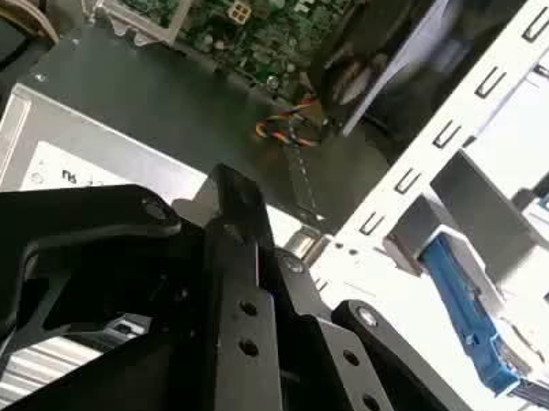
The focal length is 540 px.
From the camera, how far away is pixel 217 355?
7.5cm

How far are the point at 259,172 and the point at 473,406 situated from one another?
0.419m

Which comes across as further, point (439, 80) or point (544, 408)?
point (544, 408)

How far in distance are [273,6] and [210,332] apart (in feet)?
0.901

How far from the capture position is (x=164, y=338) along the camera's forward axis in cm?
8.6

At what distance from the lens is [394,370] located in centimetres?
10.3

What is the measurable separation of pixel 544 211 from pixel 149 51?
306 mm

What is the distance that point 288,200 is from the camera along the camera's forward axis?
244 mm

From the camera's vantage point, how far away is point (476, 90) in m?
0.195

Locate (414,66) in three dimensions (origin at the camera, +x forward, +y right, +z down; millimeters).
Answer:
(205, 51, -51)

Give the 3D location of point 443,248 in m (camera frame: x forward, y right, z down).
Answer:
(0.380, 0.113, 0.029)

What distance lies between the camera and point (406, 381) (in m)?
0.101

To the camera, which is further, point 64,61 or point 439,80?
point 64,61

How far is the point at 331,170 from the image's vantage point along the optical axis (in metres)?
0.270

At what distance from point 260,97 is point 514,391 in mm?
227

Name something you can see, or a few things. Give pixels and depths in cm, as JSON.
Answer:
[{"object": "power supply", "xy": [70, 165], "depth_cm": 21.1}]

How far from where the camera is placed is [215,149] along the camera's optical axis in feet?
0.810

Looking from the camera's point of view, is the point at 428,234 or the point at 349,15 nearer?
the point at 349,15
